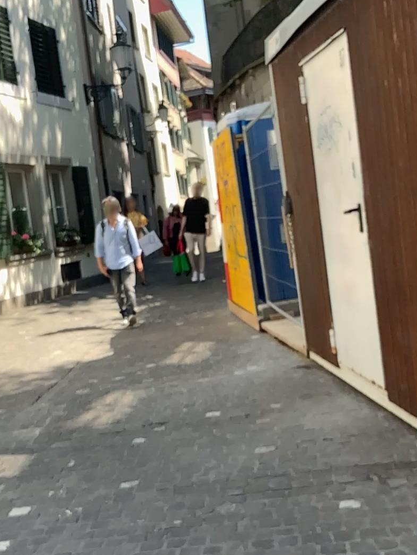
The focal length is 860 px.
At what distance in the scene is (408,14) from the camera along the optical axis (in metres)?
3.80

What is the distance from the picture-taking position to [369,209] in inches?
183

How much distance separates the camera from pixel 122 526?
3790 millimetres

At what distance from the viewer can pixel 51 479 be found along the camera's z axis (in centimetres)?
469

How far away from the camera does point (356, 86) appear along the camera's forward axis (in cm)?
468

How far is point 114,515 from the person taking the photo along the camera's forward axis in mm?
3965

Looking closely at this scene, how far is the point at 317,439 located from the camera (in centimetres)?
472

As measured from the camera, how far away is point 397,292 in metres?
4.41

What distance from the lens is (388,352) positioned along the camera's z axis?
4.73 meters
